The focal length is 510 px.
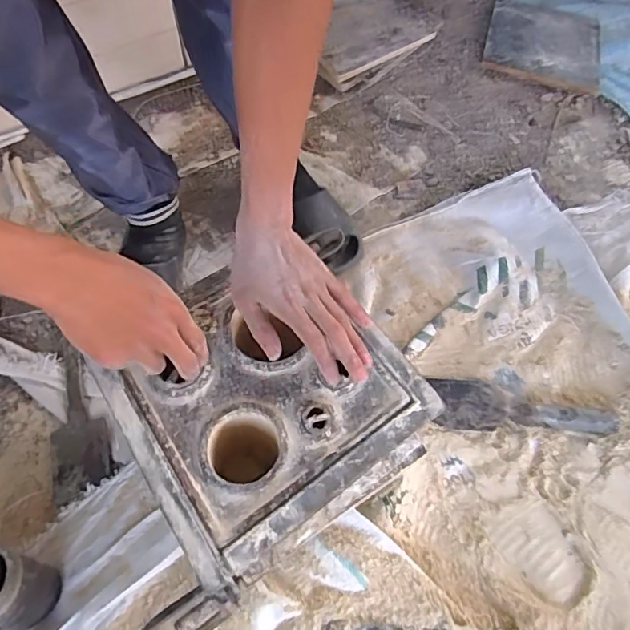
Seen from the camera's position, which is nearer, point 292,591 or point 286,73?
point 286,73

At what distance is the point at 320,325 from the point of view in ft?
1.492

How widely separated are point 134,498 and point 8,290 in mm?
368

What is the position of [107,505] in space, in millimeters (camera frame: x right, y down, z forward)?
(-237, 214, 623)

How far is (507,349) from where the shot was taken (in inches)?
28.68

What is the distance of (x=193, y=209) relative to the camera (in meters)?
0.842

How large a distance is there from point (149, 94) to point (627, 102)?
0.942 m

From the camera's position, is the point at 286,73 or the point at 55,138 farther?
the point at 55,138

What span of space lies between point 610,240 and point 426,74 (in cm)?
48.7

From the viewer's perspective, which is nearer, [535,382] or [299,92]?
[299,92]

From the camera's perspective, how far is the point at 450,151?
0.905 meters

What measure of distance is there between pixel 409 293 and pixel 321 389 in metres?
0.341

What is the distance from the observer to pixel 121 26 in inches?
34.84

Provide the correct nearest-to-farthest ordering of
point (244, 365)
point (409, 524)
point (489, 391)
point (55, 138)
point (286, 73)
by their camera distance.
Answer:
point (286, 73)
point (244, 365)
point (55, 138)
point (409, 524)
point (489, 391)

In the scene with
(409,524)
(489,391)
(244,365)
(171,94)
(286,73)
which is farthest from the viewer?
(171,94)

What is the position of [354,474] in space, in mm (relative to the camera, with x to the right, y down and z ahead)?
(34, 129, 443)

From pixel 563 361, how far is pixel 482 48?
680 mm

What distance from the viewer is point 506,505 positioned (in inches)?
25.47

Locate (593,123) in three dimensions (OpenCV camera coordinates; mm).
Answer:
(547, -378, 948)

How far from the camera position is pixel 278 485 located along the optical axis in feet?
1.447

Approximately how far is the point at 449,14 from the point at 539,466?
3.119 ft

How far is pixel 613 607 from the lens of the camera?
609 mm

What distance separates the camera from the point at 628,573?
62.6 cm
